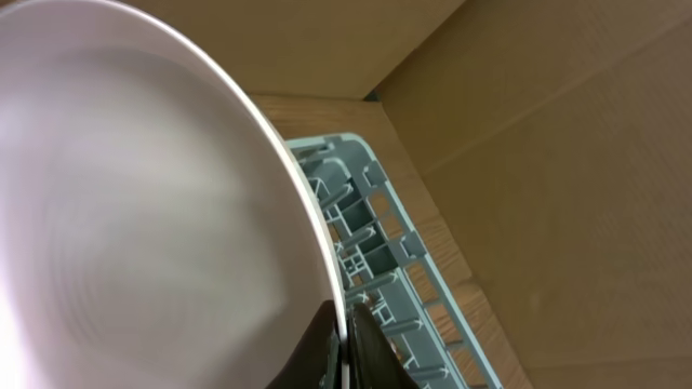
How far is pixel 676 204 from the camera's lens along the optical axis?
423 mm

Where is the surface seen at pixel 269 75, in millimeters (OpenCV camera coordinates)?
(-99, -159, 473)

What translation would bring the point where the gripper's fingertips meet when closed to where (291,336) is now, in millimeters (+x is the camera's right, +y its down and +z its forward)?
(-17, 14, 23)

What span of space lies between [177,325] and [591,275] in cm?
55.2

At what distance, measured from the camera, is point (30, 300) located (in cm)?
15.0

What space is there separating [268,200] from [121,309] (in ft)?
0.29

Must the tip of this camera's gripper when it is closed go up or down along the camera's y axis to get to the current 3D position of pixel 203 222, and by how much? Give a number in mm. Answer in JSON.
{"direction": "up", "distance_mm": 24}

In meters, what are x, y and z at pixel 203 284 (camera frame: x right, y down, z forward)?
(-0.053, 0.035, 0.133)

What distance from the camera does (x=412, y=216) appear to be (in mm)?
572

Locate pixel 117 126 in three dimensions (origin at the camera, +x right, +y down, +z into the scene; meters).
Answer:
(-0.083, -0.024, 0.127)

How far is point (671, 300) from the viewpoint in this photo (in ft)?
1.45

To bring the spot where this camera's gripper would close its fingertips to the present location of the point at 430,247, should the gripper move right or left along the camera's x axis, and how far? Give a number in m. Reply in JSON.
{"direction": "right", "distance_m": 0.140}

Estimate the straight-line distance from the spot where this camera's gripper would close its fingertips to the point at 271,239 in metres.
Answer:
0.04

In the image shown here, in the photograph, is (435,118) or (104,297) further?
(435,118)

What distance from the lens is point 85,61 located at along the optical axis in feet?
0.39

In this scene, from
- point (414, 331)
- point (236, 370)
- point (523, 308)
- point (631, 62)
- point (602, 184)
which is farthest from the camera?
point (523, 308)

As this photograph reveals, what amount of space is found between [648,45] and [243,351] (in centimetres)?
53.7

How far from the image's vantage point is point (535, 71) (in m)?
0.49

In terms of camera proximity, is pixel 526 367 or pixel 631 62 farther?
pixel 526 367

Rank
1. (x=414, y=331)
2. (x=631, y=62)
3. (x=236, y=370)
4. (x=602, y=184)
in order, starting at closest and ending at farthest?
(x=236, y=370) < (x=414, y=331) < (x=631, y=62) < (x=602, y=184)

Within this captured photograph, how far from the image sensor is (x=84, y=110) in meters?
0.13

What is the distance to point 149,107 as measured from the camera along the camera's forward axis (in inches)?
4.80

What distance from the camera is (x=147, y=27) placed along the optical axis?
10.2 cm

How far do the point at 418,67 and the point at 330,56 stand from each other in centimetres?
18.9

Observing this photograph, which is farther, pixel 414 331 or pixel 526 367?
pixel 526 367

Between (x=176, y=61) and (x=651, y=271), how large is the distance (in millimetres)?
582

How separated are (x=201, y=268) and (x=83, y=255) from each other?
58 millimetres
